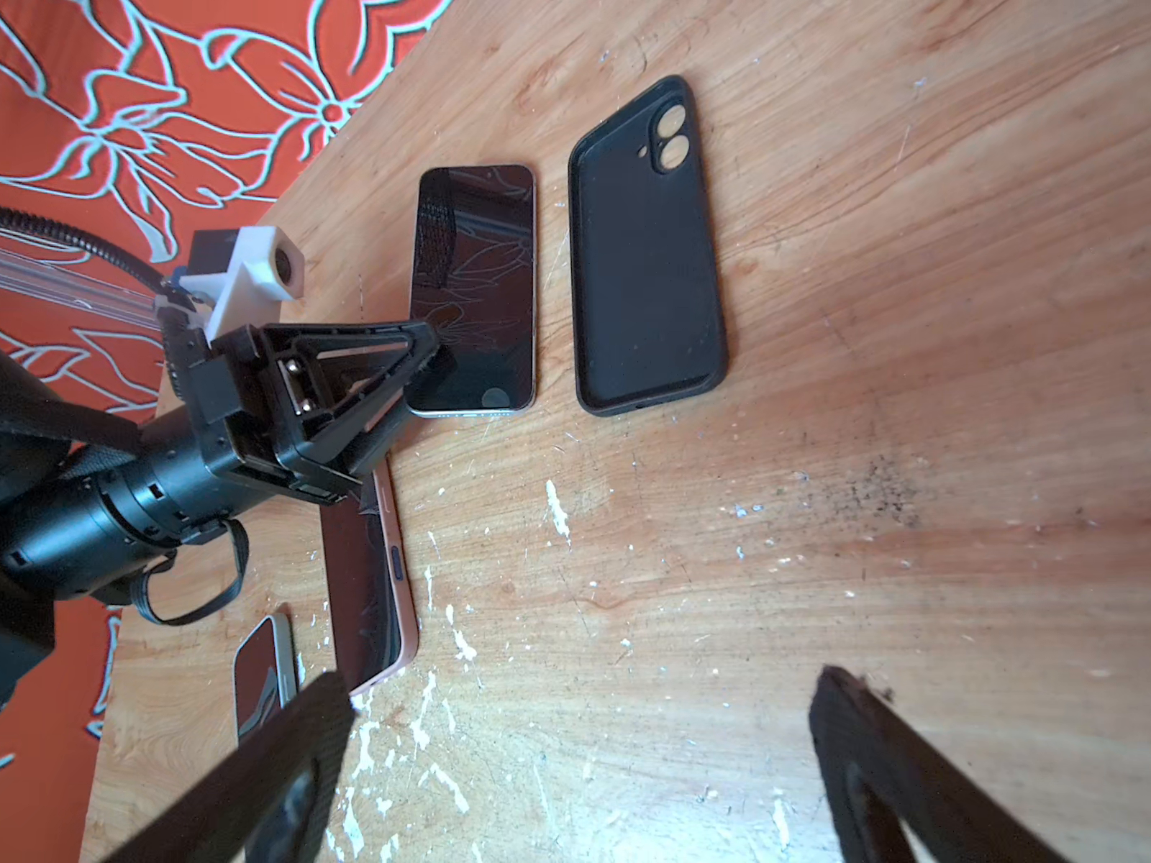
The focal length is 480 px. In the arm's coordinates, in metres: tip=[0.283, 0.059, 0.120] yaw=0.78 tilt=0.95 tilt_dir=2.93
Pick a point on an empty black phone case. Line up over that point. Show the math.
Empty black phone case: at (643, 254)
Spot straight below the gripper: (754, 634)
Error right in the picture ≈ -0.034 m
Error up in the picture ≈ 0.158 m
Picture right, in the arm's axes = (cos(yaw), sin(yaw)) = (cos(0.78), sin(0.78)) = (0.711, 0.703)
Picture up, in the arm's axes = (-sin(yaw), cos(yaw)) = (-0.703, 0.711)
Move = error right × picture right + error up × picture up = -0.034 × (0.711, 0.703) + 0.158 × (-0.703, 0.711) = (-0.135, 0.088) m
New position = tip + move = (0.283, 0.059) + (-0.135, 0.088) = (0.148, 0.147) m
Length of the move = √((-0.135)² + 0.088²) = 0.161 m
Lined up before the move (within 0.02 m)? 0.161 ≥ 0.02, so no
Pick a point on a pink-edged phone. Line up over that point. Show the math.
Pink-edged phone: at (366, 590)
Spot straight below the gripper: (754, 634)
Error right in the picture ≈ -0.235 m
Error up in the picture ≈ 0.010 m
Picture right, in the arm's axes = (cos(yaw), sin(yaw)) = (cos(0.78), sin(0.78)) = (0.711, 0.703)
Picture up, in the arm's axes = (-sin(yaw), cos(yaw)) = (-0.703, 0.711)
Move = error right × picture right + error up × picture up = -0.235 × (0.711, 0.703) + 0.010 × (-0.703, 0.711) = (-0.174, -0.158) m
New position = tip + move = (0.283, 0.059) + (-0.174, -0.158) = (0.109, -0.099) m
Length of the move = √((-0.174)² + (-0.158)²) = 0.235 m
Lined up before the move (within 0.02 m)? 0.235 ≥ 0.02, so no
